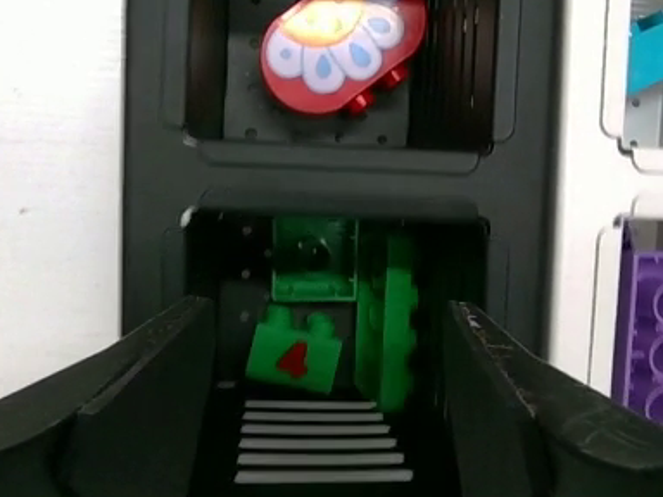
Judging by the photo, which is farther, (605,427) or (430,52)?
(430,52)

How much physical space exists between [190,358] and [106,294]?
0.566ft

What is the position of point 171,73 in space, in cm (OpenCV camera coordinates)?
(-3.8, -4.2, 16.1)

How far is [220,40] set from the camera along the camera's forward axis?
0.778 ft

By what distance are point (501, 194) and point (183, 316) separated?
85 mm

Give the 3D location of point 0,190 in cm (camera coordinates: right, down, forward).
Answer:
(-13.8, -2.4, 28.6)

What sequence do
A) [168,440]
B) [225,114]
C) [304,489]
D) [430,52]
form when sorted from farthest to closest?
1. [225,114]
2. [430,52]
3. [304,489]
4. [168,440]

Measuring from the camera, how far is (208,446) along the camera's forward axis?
0.209 m

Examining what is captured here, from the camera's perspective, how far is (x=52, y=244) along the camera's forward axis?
0.289m

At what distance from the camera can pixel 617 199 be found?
0.172 meters

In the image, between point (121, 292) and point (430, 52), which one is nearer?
point (121, 292)

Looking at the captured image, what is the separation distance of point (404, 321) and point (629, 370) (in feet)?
0.257

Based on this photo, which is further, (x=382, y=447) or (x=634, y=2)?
(x=634, y=2)

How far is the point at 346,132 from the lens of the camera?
0.268 metres

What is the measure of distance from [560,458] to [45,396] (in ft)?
0.218

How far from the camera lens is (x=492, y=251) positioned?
172mm

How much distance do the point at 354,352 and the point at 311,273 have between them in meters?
0.034

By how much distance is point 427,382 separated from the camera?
227mm

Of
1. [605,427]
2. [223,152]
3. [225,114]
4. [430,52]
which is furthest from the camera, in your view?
[225,114]

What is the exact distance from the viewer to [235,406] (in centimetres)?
24.6

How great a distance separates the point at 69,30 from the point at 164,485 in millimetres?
226

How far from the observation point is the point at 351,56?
236 mm

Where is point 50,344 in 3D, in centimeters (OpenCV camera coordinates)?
(-12.0, 4.1, 29.3)
